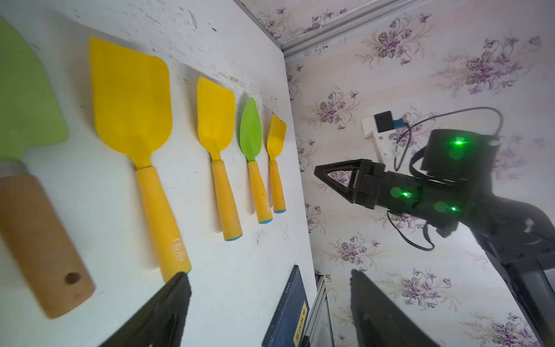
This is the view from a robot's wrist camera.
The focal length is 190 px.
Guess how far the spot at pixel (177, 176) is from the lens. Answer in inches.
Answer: About 8.9 in from the camera.
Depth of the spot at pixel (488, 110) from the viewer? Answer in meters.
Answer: Roughly 0.485 m from the viewpoint.
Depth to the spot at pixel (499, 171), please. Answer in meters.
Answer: Depth: 0.492 m.
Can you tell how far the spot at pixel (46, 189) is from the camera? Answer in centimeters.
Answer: The camera is 13.5 cm from the spot at pixel (46, 189).
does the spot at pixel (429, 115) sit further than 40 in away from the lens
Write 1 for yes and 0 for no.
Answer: 0
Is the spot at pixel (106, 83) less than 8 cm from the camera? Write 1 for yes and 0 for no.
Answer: 0
